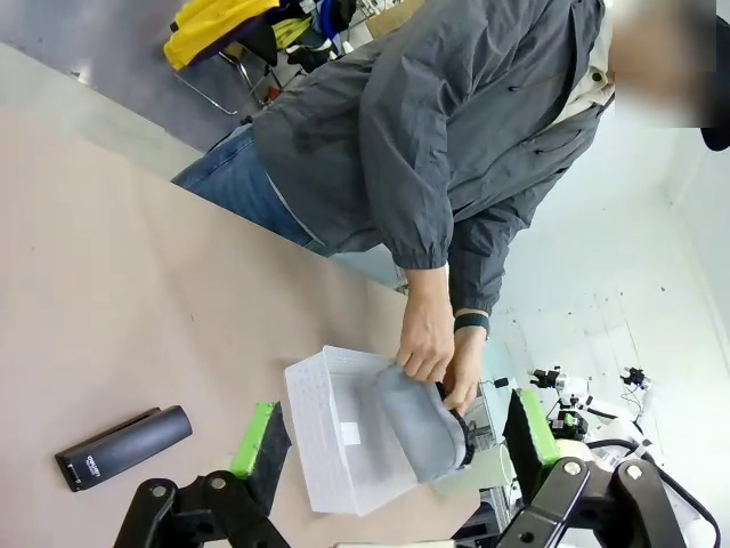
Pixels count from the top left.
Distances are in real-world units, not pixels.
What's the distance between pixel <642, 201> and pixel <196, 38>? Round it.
roughly 3.8 meters
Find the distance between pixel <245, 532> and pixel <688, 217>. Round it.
roughly 4.1 meters
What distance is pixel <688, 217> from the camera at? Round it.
roughly 2.9 meters
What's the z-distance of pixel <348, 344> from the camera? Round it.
roughly 0.7 meters
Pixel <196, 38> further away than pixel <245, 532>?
yes
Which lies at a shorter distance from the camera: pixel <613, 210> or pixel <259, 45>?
pixel <259, 45>
